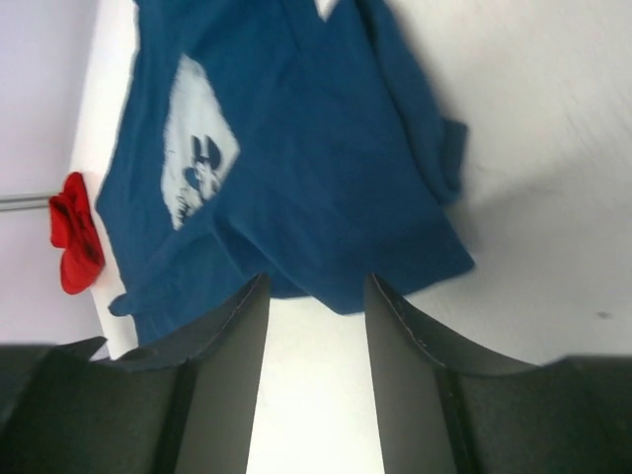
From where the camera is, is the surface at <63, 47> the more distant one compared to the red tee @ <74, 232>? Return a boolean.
false

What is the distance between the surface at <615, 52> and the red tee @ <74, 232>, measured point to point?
about 78.8cm

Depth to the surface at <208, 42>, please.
about 27.9cm

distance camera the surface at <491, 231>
about 17.3cm

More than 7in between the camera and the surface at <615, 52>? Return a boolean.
false

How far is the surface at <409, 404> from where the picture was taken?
about 7.9cm

